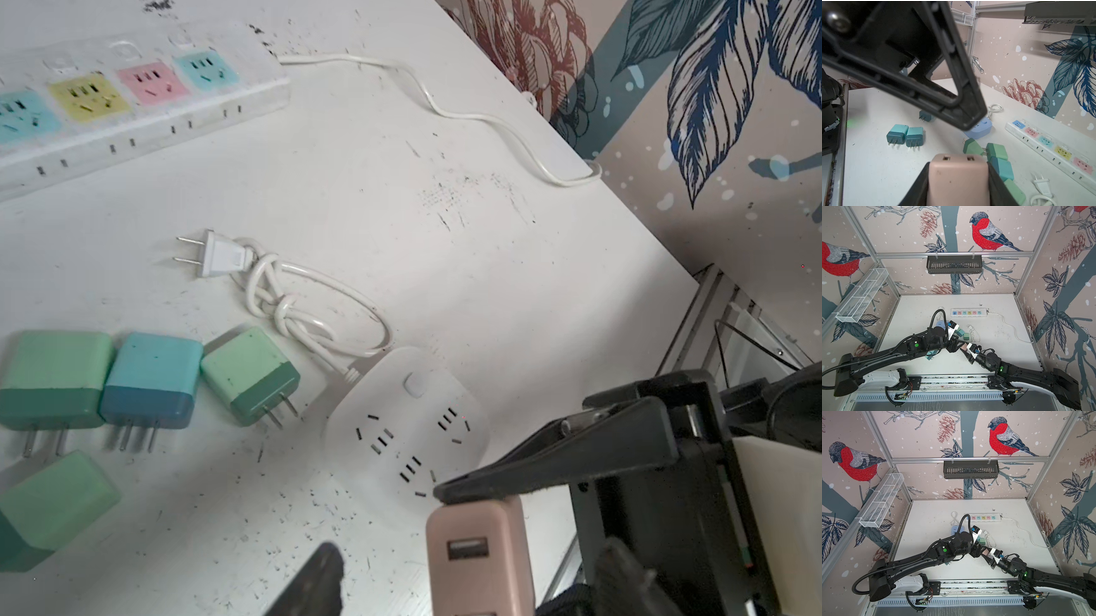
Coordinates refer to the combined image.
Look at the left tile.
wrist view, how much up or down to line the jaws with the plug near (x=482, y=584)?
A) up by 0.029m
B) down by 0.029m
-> B
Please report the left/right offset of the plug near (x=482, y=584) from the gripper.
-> right by 0.005m
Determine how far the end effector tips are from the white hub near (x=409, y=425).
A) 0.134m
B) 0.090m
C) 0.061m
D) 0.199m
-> D
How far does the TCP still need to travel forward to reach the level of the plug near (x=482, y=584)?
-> 0.014m
